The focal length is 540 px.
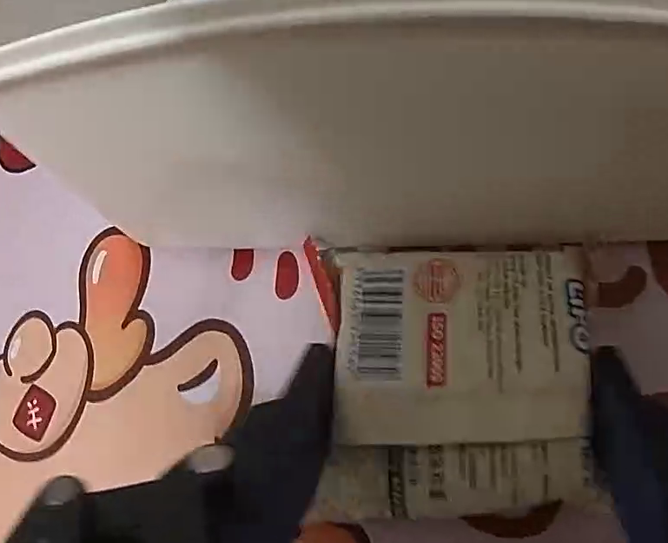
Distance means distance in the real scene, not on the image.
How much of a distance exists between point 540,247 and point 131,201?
0.331 ft

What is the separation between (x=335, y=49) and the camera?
0.069 meters

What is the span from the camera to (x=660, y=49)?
0.059 metres

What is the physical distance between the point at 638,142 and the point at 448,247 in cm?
5.7

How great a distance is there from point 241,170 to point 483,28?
0.058 metres

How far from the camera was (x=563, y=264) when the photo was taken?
11.7 centimetres

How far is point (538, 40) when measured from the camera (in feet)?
0.204

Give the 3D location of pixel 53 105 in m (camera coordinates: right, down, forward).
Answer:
(-0.053, -0.028, 0.085)

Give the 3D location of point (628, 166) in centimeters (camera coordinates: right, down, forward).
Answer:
(5.5, -2.0, 8.8)

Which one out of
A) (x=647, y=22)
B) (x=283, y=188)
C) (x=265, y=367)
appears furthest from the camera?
(x=265, y=367)

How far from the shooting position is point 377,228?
0.125 metres

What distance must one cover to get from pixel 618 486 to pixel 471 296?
54 mm

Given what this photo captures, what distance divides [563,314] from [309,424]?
61 mm

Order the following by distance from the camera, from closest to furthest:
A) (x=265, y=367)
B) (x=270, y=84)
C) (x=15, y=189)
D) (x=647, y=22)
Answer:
(x=647, y=22) → (x=270, y=84) → (x=265, y=367) → (x=15, y=189)

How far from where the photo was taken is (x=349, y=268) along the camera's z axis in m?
0.129

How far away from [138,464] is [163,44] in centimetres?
10.9

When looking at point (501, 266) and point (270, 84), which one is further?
point (501, 266)

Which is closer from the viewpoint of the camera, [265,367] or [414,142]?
[414,142]

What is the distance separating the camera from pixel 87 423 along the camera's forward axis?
0.140 m

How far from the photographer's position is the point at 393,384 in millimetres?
115

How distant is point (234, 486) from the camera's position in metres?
0.082

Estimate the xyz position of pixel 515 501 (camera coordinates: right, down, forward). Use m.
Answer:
(0.037, 0.051, 0.105)

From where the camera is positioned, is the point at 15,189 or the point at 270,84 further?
the point at 15,189
